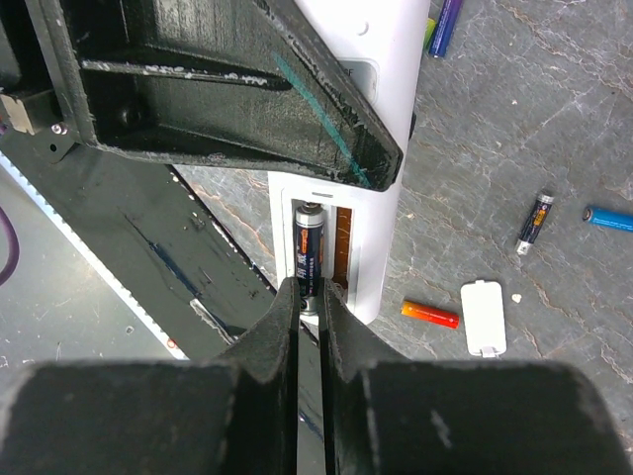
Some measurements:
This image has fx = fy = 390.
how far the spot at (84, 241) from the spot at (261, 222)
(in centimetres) 17.1 centimetres
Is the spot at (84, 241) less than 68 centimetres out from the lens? yes
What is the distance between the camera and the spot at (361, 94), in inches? 3.7 inches
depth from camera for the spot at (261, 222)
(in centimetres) 30.4 centimetres
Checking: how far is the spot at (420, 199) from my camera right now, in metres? 0.272 metres
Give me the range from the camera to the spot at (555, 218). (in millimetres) 257 millimetres
